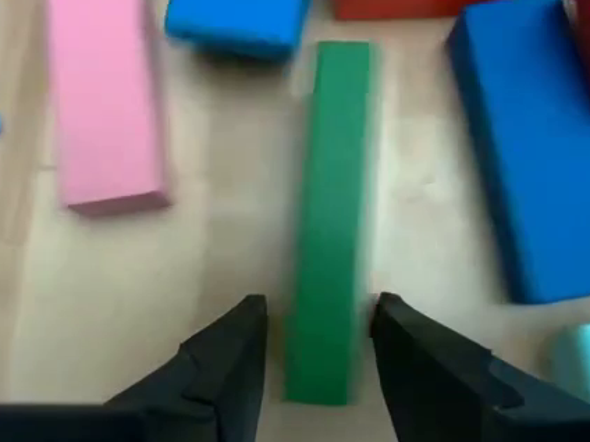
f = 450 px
The long green block seen at 330,220 appears at a camera distance of 0.097 m.
Between point 39,21 and the blue block seen at 537,157, the one lying at greater depth is point 39,21.
The real-world distance between the blue block seen at 537,157 and the long green block seen at 330,220 is approximately 0.049 m.
Measured from the camera, point 139,239 is 0.115 m away.
The camera sees point 11,64 at a depth of 0.123 m.
Between point 491,369 and point 262,246, the one that comes first in depth is point 491,369.
Measured from the camera, point 476,150 is 0.115 m away.
